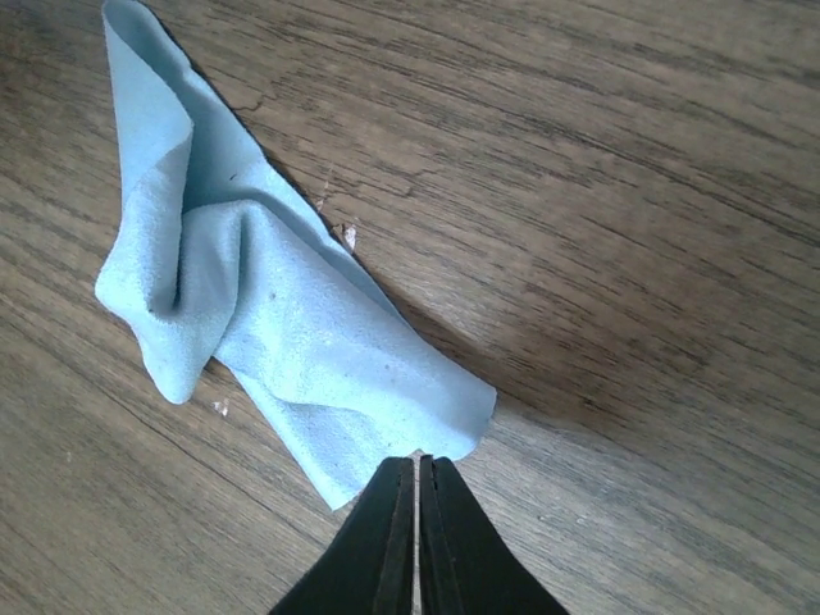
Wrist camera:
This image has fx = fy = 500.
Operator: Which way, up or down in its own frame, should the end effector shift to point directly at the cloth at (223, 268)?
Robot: Up
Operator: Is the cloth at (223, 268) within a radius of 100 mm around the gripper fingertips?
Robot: Yes
